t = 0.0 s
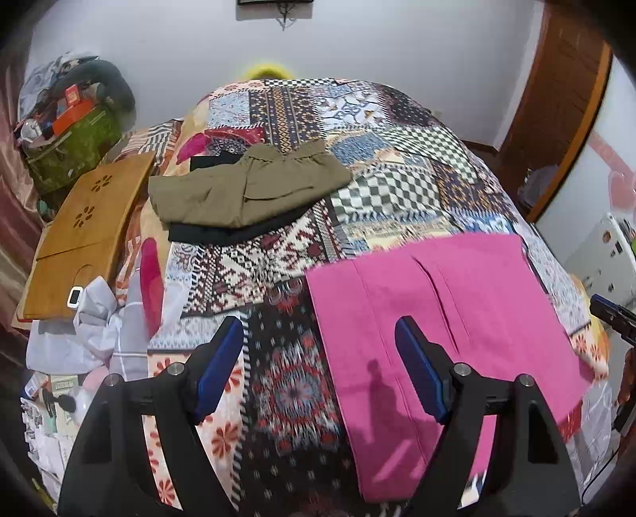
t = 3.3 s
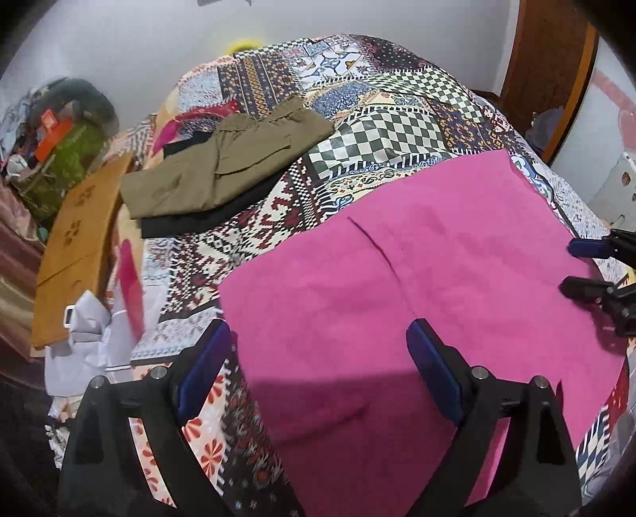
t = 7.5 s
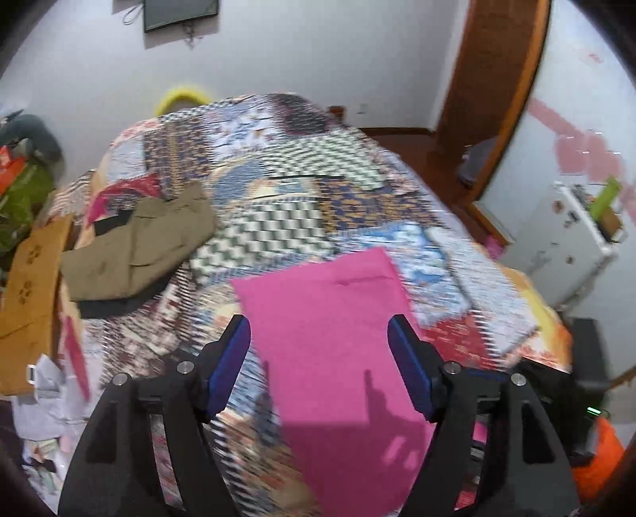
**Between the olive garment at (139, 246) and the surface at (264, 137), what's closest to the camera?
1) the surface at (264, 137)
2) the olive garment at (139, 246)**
2) the olive garment at (139, 246)

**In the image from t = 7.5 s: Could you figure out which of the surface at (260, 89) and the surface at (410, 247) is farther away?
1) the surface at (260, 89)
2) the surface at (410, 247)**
1) the surface at (260, 89)

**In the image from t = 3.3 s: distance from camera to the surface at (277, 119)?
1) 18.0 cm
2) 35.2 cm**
2) 35.2 cm

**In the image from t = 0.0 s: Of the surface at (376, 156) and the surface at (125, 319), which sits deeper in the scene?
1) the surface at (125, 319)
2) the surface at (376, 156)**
2) the surface at (376, 156)

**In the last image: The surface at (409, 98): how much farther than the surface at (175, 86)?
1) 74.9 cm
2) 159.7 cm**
1) 74.9 cm

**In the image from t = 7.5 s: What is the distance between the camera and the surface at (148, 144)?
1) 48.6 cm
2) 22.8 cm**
1) 48.6 cm

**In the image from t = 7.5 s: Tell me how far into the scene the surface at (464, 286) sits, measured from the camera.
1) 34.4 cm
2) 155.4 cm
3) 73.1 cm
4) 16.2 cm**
1) 34.4 cm

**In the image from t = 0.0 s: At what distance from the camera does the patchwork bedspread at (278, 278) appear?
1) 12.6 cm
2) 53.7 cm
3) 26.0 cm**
3) 26.0 cm

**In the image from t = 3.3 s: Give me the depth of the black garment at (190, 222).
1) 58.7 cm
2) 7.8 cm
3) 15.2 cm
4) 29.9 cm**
4) 29.9 cm

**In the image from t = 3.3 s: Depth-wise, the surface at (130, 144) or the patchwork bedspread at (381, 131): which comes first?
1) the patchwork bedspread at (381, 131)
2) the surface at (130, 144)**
1) the patchwork bedspread at (381, 131)

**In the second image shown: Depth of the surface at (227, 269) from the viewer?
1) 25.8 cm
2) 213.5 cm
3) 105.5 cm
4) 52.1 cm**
1) 25.8 cm

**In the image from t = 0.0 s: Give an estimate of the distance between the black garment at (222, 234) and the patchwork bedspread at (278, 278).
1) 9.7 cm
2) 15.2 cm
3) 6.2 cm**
2) 15.2 cm

